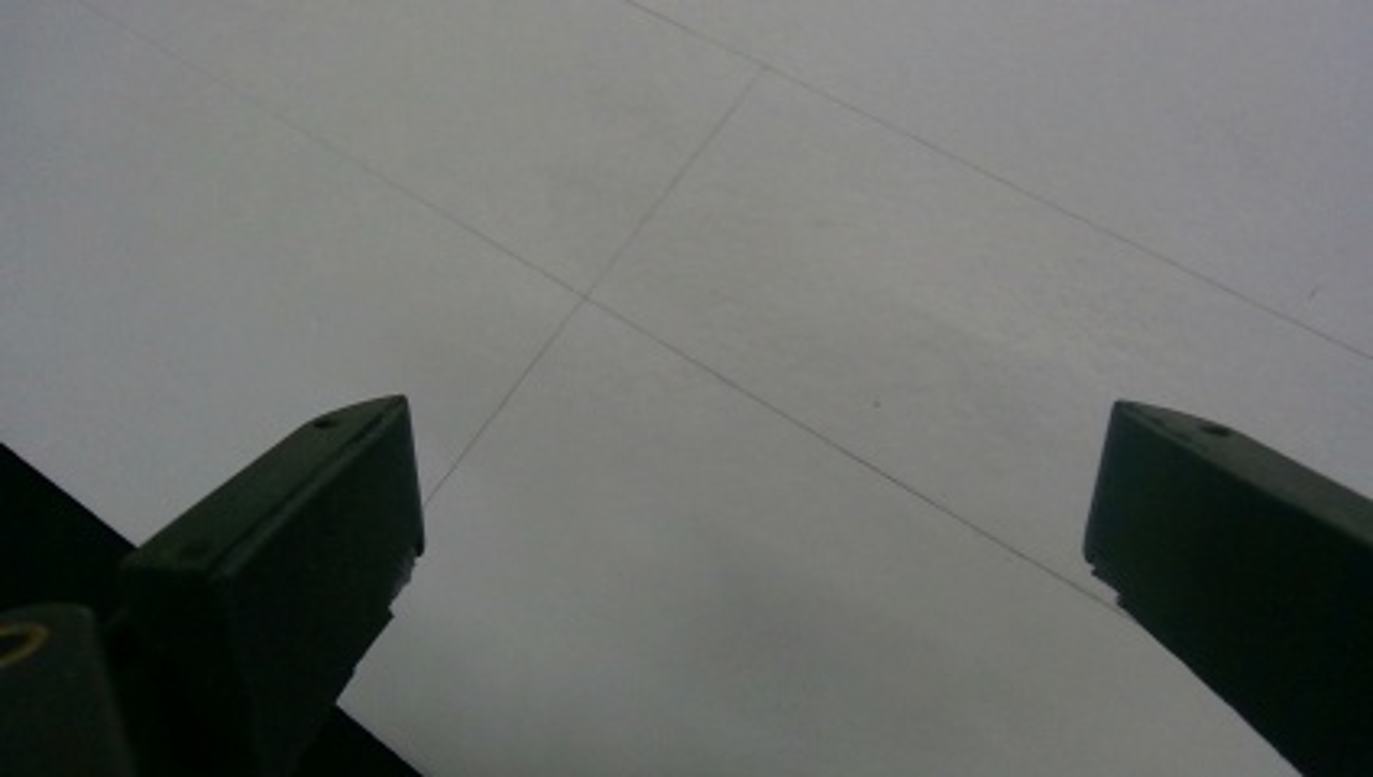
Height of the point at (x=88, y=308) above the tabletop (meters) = 0.000
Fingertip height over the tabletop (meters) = 0.057
